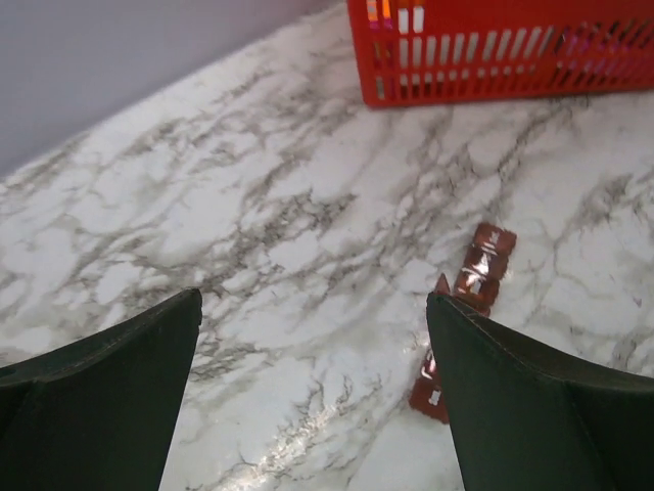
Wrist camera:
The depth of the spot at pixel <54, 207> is 0.509 meters.
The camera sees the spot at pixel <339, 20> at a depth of 0.615 meters.
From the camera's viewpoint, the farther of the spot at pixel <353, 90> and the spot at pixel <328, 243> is the spot at pixel <353, 90>.
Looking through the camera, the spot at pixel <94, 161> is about 0.538 meters away.
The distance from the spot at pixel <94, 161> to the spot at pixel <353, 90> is 0.364 meters.
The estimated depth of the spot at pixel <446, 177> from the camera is 0.468 meters.
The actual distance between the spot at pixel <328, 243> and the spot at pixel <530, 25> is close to 0.305 meters.
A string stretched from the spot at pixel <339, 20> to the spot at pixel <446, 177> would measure 0.330 meters.
